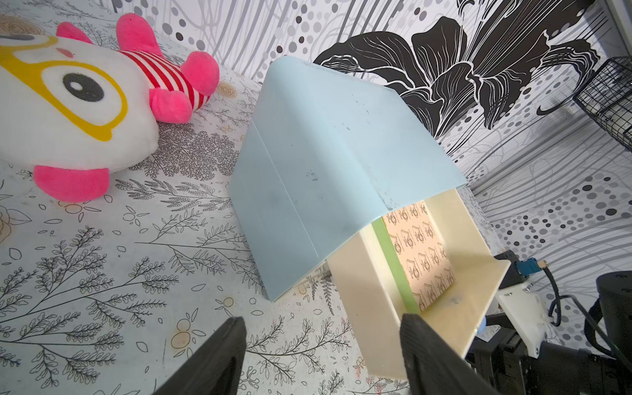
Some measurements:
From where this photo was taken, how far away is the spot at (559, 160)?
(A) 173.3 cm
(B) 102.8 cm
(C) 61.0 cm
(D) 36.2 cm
C
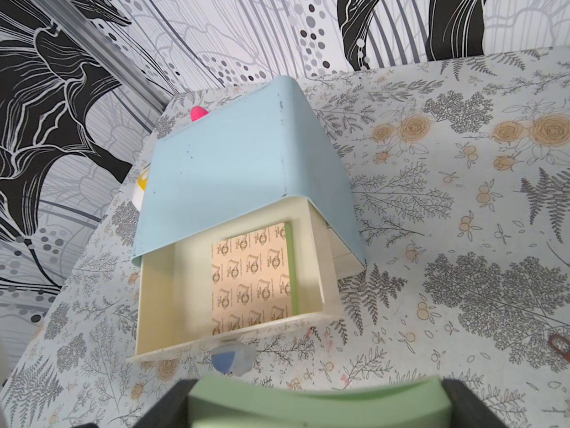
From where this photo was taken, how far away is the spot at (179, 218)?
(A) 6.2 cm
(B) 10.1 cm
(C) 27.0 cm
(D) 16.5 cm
C
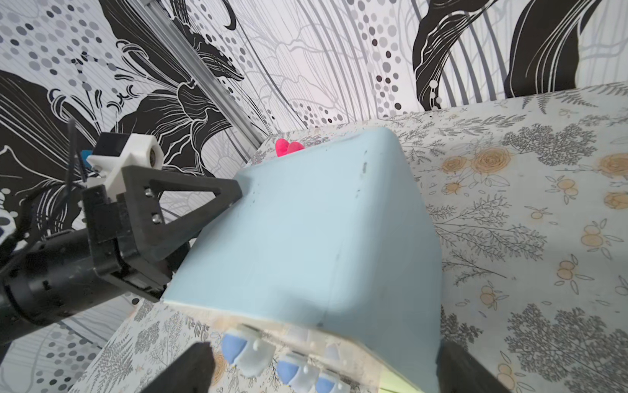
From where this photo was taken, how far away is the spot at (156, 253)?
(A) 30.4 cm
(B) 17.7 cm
B
